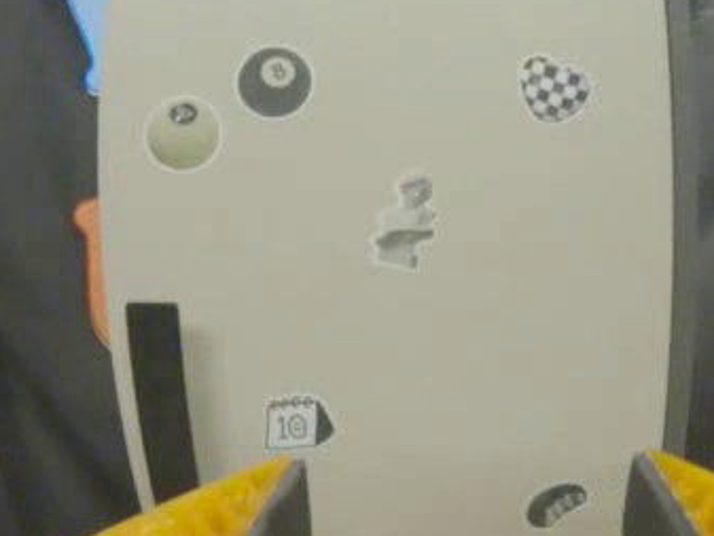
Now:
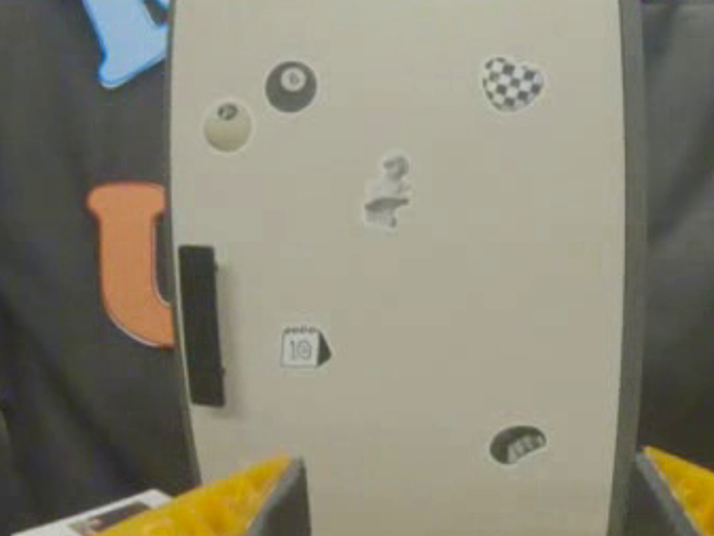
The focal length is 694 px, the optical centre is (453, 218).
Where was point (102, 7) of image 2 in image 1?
[89, 11]
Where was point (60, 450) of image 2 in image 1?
[51, 478]
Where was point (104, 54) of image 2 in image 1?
[91, 60]
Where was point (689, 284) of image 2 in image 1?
out of view
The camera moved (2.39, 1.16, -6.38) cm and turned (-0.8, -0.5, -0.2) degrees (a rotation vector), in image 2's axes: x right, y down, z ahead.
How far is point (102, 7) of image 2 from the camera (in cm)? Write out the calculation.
Same point in image 1: (89, 11)
Lens distortion: too large to triangulate
Depth ≈ 107.6 cm
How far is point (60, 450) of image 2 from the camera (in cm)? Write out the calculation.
Same point in image 1: (51, 478)
Lens distortion: too large to triangulate
Depth ≈ 105.4 cm
